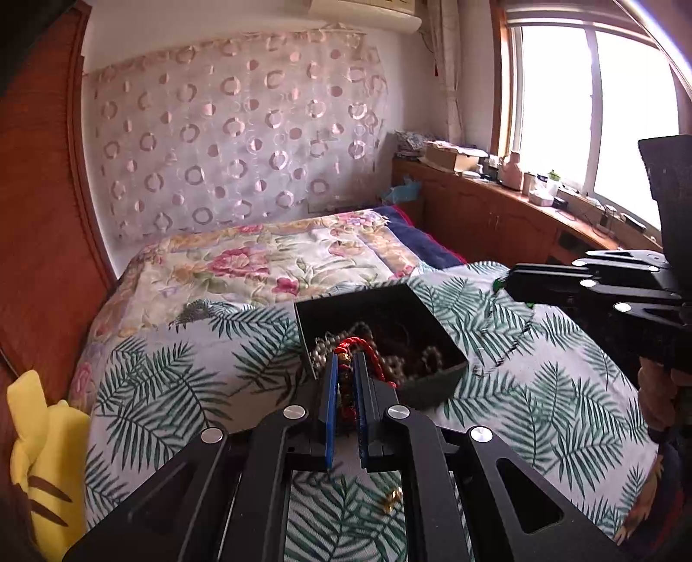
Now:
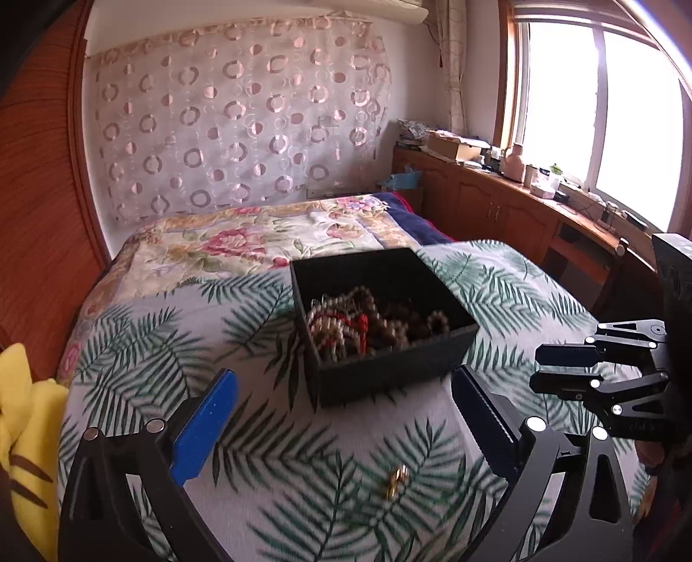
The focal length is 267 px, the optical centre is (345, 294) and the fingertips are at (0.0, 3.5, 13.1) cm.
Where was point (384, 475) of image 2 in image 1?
[382, 494]
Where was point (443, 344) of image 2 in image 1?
[436, 380]
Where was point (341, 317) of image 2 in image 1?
[343, 353]
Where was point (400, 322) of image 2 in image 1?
[397, 358]
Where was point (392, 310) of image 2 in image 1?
[390, 345]
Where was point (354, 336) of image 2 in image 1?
[355, 371]
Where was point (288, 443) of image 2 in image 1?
[299, 469]
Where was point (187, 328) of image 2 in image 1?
[201, 363]
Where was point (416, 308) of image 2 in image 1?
[412, 343]
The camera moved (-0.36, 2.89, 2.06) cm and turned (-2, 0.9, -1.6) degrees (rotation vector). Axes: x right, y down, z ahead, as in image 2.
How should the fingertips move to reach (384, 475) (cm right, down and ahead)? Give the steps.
Same point in image 1: (382, 494)
Lens distortion: too large to triangulate
Depth ≈ 14.7 cm
Right of the camera ≈ 2.6 cm
Down from the camera ≈ 12.1 cm
From the fingertips = (right, down, depth) - fingertips = (2.6, 12.1, 14.7) - (0.0, 3.5, 13.1) = (2.6, 8.6, 1.6) cm
Between the fingers? no
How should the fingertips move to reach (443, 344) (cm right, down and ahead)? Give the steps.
Same point in image 1: (436, 380)
Lens distortion: too large to triangulate
Depth ≈ 17.8 cm
Right of the camera ≈ 7.0 cm
Down from the camera ≈ 3.6 cm
From the fingertips = (right, down, depth) - fingertips = (7.0, 3.6, 17.8) - (0.0, 3.5, 13.1) = (7.0, 0.1, 4.7) cm
Between the fingers? no
